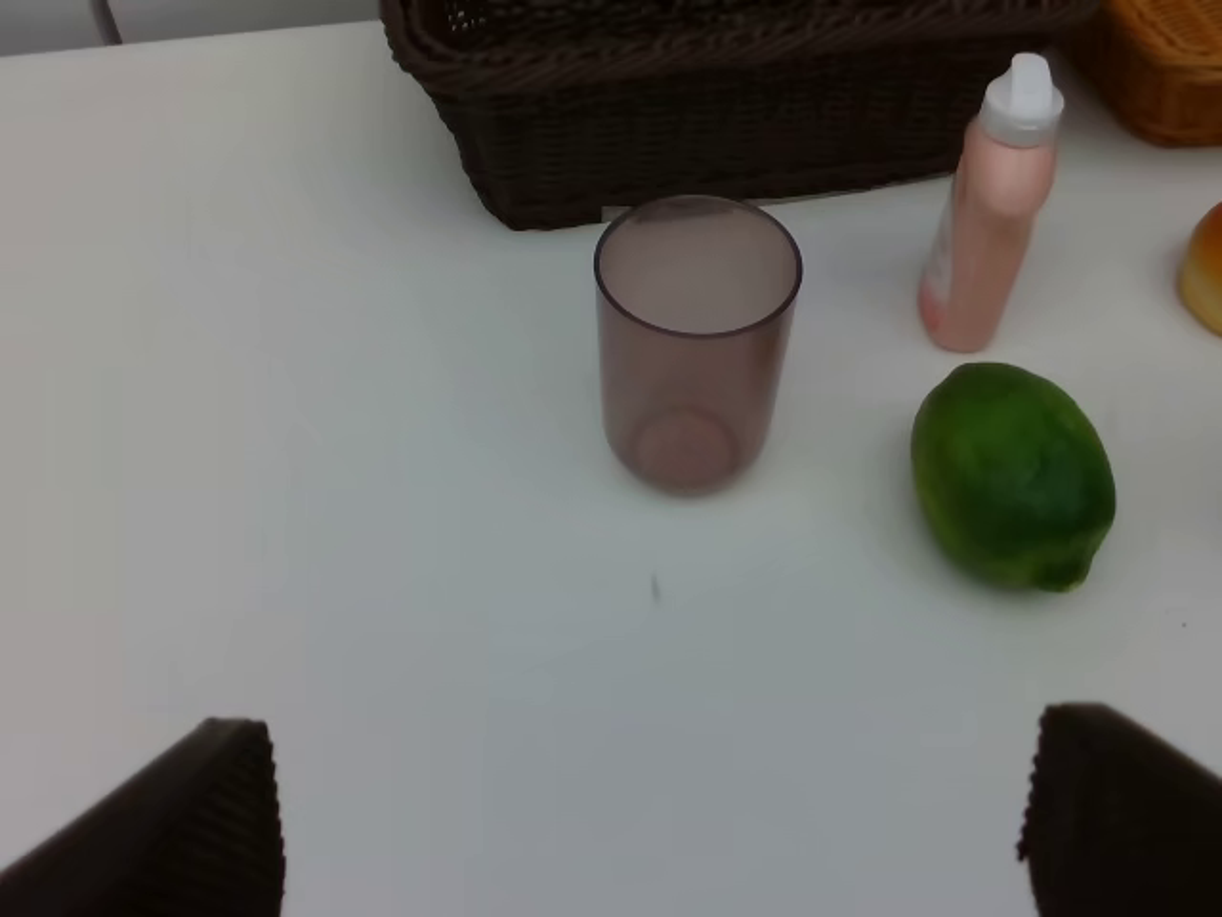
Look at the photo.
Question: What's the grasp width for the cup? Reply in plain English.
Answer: A grasp on the cup requires a jaw opening of about 0.067 metres.

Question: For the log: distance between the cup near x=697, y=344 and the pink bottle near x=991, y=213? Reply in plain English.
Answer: The distance separating the cup and the pink bottle is roughly 0.143 metres.

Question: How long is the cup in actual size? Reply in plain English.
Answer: The length of the cup is about 0.116 metres.

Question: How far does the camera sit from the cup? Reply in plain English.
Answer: The cup lies at roughly 0.391 metres from the camera.

